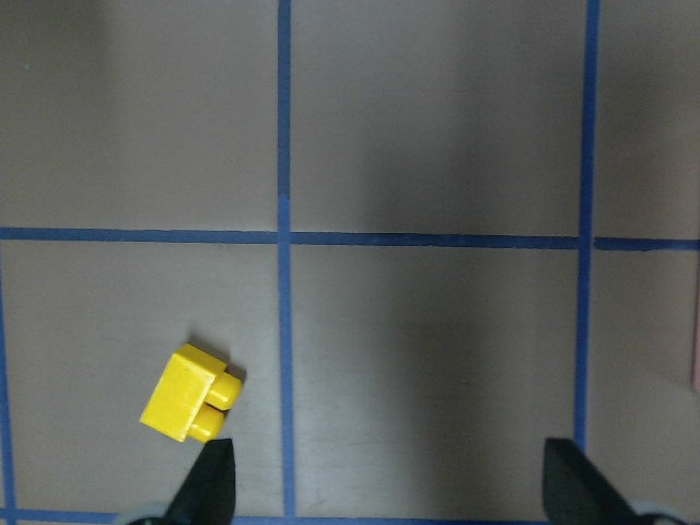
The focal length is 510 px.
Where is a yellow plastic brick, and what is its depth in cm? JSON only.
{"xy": [193, 394], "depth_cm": 38.8}
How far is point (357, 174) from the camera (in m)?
0.403
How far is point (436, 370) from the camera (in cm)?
41.4
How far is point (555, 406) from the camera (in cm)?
41.4
